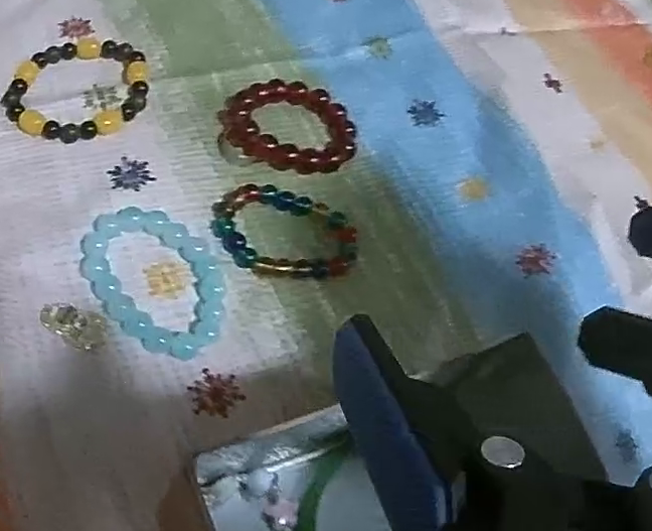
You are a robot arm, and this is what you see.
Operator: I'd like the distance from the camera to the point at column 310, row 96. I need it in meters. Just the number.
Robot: 0.357
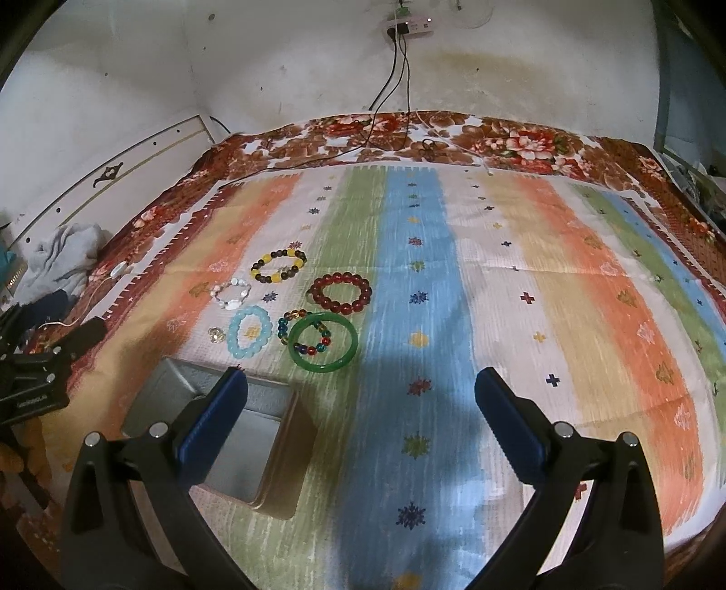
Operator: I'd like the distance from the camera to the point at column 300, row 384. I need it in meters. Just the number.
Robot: 0.258
